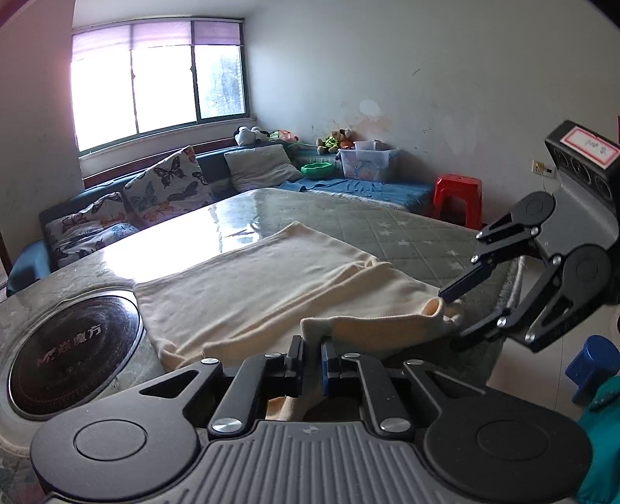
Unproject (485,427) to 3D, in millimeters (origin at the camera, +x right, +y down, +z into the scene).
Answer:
(42, 37, 52)

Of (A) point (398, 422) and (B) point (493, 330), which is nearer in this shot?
(A) point (398, 422)

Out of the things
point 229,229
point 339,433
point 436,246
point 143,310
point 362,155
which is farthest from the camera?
point 362,155

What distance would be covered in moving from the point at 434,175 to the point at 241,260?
204.9cm

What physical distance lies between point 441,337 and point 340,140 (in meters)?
2.43

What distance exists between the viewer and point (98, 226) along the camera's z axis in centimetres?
147.5

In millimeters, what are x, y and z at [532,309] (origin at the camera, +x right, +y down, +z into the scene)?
(156, 26, 158)

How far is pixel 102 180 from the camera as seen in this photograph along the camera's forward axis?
1771 mm

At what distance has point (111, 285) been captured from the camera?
0.38 m

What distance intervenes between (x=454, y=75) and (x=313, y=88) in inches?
54.25

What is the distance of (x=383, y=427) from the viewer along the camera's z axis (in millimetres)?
60

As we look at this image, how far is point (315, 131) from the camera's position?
261.6 centimetres

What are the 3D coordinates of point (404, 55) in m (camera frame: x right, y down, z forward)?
(0.721, -1.658, 1.660)

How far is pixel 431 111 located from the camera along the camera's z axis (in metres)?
1.77

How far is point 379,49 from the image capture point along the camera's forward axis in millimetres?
1756

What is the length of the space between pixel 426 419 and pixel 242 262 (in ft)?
1.17

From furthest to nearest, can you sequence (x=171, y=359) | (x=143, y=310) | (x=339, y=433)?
(x=143, y=310) > (x=171, y=359) > (x=339, y=433)

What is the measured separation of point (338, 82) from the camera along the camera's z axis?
2173mm

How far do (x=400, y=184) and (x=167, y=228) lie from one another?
1.79 metres

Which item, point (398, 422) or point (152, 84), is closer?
point (398, 422)

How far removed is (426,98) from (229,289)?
2153 millimetres

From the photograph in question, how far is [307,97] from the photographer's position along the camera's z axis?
8.092 feet

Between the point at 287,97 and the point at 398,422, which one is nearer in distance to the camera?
the point at 398,422
